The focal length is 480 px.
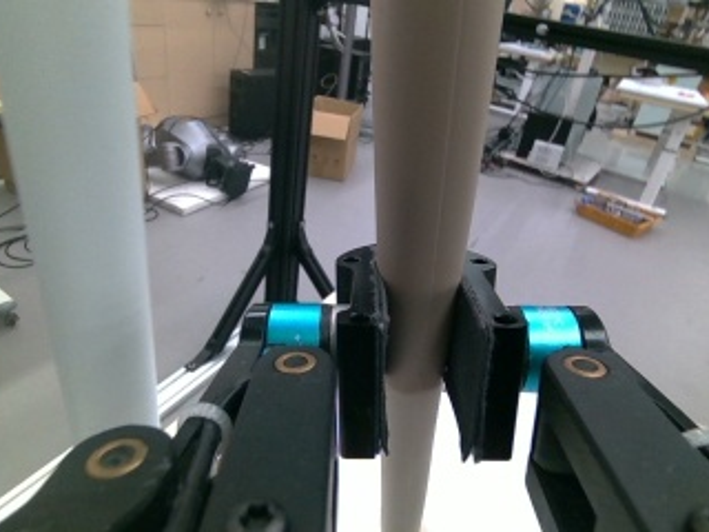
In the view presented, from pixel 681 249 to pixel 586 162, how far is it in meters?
1.179

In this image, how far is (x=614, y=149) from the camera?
401.3 centimetres

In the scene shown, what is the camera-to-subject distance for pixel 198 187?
2.294 m

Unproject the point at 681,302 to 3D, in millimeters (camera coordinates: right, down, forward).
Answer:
(1406, 157, 2021)

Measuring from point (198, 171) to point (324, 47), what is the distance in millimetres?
1696

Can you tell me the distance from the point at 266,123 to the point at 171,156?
96.9 centimetres

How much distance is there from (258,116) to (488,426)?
315.2 centimetres

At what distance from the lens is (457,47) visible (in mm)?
65

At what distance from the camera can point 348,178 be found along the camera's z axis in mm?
2744

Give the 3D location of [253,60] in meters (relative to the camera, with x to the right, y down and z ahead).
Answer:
(-0.669, -1.364, 3.205)

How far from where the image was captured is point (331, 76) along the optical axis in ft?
11.489

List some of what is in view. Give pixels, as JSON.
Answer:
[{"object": "white pole", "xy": [72, 200]}]

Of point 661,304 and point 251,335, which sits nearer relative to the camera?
point 251,335

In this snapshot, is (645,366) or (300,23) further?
(645,366)

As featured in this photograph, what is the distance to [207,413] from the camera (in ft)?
0.219

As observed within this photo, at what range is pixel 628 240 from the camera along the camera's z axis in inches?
99.17

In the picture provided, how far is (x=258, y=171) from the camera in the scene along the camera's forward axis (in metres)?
2.610

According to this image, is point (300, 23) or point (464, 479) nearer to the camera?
point (464, 479)
